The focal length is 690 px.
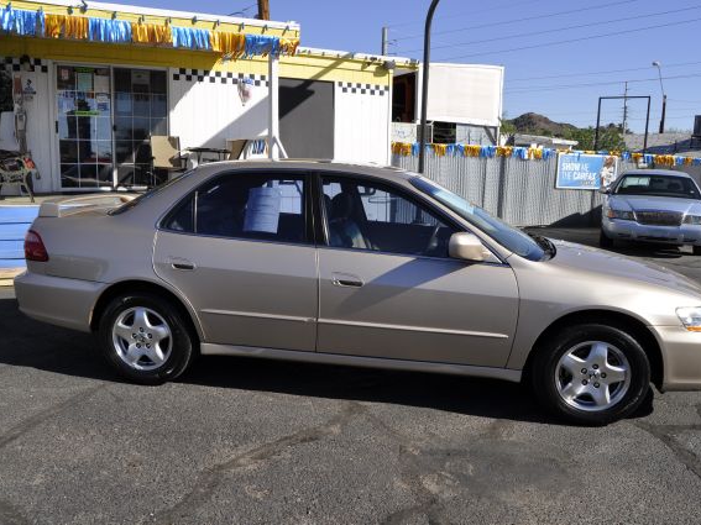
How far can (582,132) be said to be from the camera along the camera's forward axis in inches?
2996

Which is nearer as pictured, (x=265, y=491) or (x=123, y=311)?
(x=265, y=491)

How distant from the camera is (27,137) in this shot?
1123 cm

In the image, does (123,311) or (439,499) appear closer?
(439,499)

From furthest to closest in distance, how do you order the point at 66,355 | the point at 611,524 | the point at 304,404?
the point at 66,355 > the point at 304,404 > the point at 611,524

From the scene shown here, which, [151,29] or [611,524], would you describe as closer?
[611,524]

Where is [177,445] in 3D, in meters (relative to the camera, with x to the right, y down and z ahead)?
(-0.98, 1.04, 3.89)

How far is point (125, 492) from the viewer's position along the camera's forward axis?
3354 mm

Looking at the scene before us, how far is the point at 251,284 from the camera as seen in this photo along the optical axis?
177 inches

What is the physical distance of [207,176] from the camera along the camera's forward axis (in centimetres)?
480

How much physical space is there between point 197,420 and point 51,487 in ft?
3.33

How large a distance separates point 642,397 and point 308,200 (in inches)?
96.7

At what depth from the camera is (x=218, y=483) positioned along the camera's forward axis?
3.47 meters

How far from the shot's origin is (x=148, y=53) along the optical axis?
1176 cm

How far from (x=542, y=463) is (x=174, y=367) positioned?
8.17 ft

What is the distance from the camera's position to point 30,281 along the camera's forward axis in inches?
196

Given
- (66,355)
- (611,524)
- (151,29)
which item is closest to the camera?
(611,524)

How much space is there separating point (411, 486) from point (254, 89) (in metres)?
10.5

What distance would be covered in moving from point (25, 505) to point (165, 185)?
95.6 inches

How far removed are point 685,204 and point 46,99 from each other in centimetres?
1117

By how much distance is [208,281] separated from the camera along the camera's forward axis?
4.57 m

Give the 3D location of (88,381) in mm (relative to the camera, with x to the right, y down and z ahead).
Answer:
(-1887, 854, 4943)

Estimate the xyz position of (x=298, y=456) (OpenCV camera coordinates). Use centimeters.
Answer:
(-29, 107, 380)
